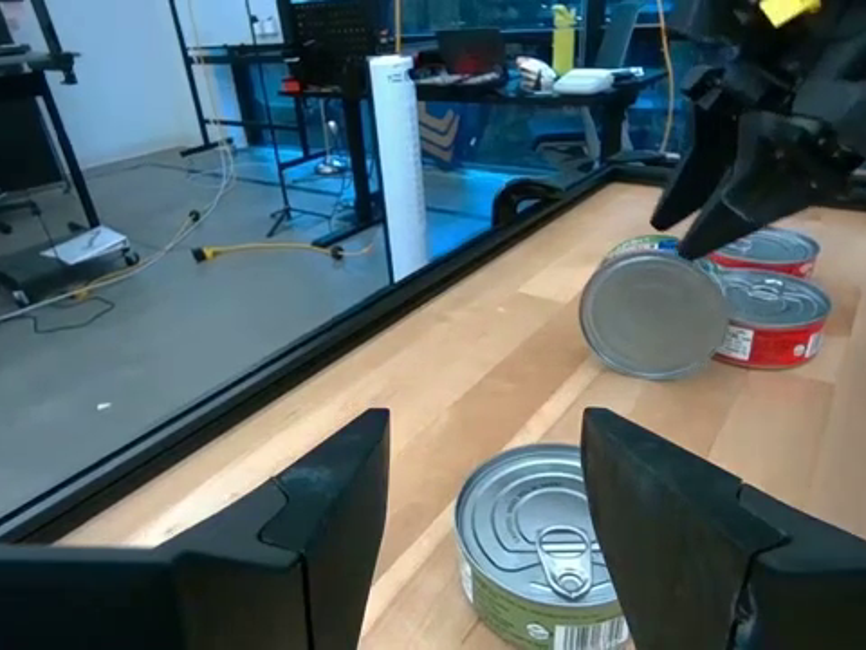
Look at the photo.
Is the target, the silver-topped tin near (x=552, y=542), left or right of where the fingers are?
right
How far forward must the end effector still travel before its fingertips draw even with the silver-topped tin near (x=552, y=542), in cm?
8.9
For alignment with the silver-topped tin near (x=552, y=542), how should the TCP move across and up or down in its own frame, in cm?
3.4 to the right, 9.9 down
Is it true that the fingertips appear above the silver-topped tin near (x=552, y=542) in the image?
yes
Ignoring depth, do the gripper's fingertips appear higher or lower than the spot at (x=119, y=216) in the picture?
lower
